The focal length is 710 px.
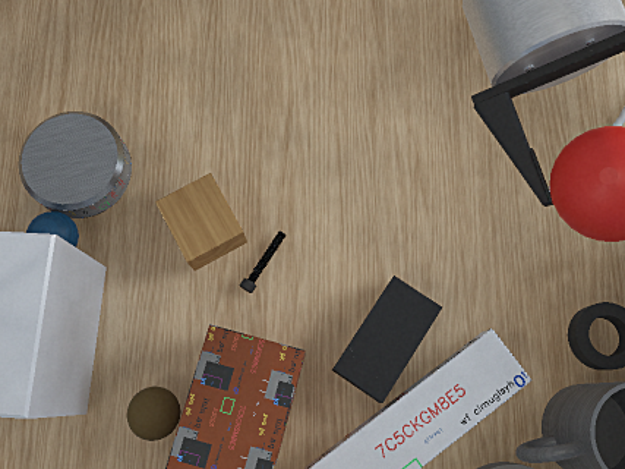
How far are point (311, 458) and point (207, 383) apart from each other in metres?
0.12

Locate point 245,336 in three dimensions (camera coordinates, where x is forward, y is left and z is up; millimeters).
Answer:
(510, 48, -73)

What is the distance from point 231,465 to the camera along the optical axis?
491 mm

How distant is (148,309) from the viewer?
583mm

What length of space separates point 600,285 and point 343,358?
22.8 cm

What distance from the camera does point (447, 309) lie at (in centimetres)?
58.4

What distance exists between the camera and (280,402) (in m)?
0.50

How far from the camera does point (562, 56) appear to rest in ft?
1.29

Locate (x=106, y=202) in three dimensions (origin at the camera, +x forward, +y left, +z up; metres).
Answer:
(0.584, 0.169, 0.026)

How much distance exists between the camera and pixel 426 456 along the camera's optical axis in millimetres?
525

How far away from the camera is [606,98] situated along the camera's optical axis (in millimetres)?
627

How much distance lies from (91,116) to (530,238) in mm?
380

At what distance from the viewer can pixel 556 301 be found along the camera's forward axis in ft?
1.93

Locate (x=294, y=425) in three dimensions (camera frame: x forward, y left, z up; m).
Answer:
(0.563, 0.014, -0.150)

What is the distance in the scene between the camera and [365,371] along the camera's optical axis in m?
0.54
